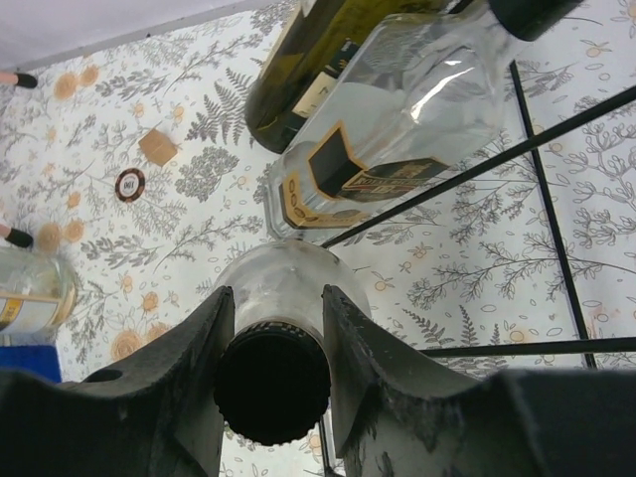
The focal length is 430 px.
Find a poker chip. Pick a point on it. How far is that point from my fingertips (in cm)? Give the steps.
Where the fingertips would meet: pixel (277, 296), depth ~ 14.9 cm
Poker chip: pixel (131, 178), depth ~ 47.9 cm
Ahead = object depth - fingertip depth = 47.9 - 14.9 = 33.0 cm
Right of the fingertips ~ -16.5 cm
Down from the fingertips ~ -9.1 cm
Straight-line distance = sqrt(ahead**2 + right**2 + down**2) = sqrt(33.0**2 + (-16.5)**2 + (-9.1)**2) = 38.0 cm
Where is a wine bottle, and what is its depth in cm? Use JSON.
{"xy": [327, 30], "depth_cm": 26.0}
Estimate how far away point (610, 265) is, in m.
0.301
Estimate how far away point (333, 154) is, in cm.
25.0
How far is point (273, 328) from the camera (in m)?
0.105
